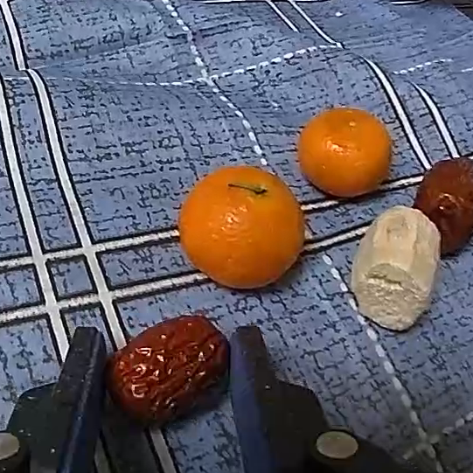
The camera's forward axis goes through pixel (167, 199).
<question>Could you estimate the x, y, z coordinates of the wrinkled red date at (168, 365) relative to the camera? I'd like them in centimeters, and the axes are x right, y down, z forward.</question>
<answer>(0.0, 3.6, 11.5)</answer>
<question>Tell me the coordinates of the fruit group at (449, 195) in the camera's frame of reference, where the axes are x right, y down, z forward, in centimeters.</question>
<answer>(9.6, -0.2, 16.5)</answer>
